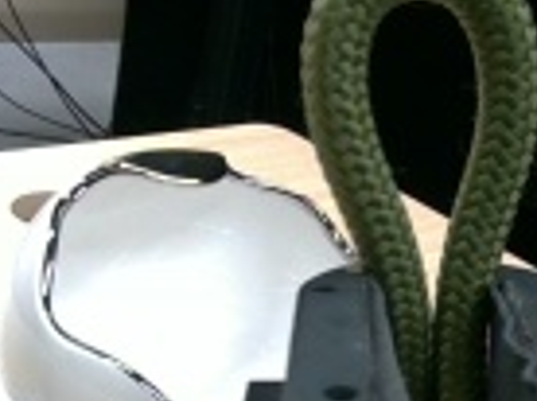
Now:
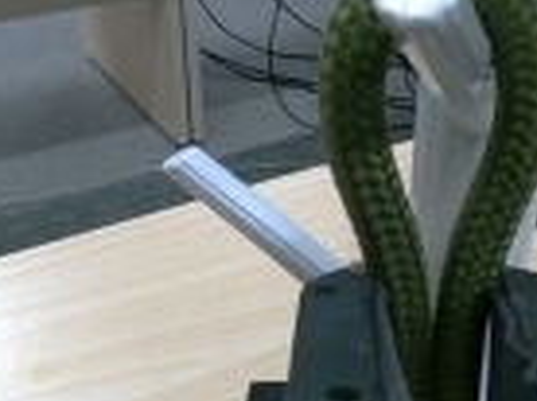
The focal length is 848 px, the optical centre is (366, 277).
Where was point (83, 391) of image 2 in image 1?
out of view
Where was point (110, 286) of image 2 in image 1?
out of view
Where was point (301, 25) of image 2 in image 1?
out of view
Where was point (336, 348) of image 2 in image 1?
on the gripper
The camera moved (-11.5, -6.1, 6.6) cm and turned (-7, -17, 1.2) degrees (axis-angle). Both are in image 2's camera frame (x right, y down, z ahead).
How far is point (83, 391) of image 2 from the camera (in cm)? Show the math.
Match in image 1: out of view, so can't triangulate
Depth ~ 32.6 cm
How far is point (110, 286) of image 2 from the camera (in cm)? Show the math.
Match in image 1: out of view, so can't triangulate
Depth ~ 37.8 cm
